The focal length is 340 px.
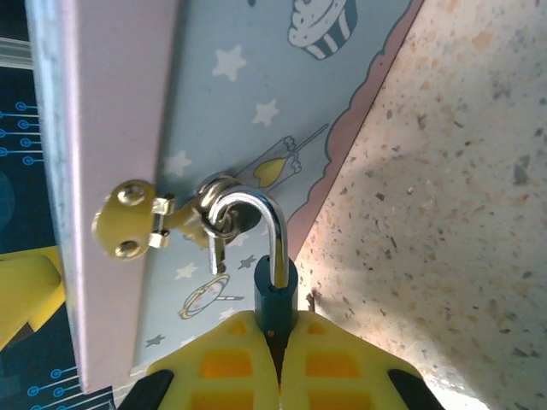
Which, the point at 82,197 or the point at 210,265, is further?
the point at 210,265

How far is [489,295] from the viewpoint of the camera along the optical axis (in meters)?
0.075

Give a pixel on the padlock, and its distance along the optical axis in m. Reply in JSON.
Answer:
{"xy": [275, 295], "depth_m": 0.079}

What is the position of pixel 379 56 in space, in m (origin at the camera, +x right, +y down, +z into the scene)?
(0.026, -0.038, 0.084)

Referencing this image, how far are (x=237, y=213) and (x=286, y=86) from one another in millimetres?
33

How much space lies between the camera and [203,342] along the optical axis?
74mm

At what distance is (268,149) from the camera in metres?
0.086

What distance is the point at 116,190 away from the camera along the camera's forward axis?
0.072m

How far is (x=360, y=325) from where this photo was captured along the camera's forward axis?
10.7 cm

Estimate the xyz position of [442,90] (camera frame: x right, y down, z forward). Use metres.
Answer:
(0.040, -0.028, 0.078)

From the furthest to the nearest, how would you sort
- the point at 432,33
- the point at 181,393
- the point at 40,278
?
the point at 40,278
the point at 432,33
the point at 181,393

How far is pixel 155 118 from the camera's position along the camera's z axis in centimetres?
6.6

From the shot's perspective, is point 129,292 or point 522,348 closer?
point 522,348

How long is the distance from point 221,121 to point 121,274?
1.91 inches

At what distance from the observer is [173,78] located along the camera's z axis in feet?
0.206

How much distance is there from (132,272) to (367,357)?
62mm

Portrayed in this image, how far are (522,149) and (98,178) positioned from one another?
3.40 inches

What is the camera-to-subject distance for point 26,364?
2.075 feet

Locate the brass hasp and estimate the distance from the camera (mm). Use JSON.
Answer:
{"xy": [129, 224], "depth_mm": 77}
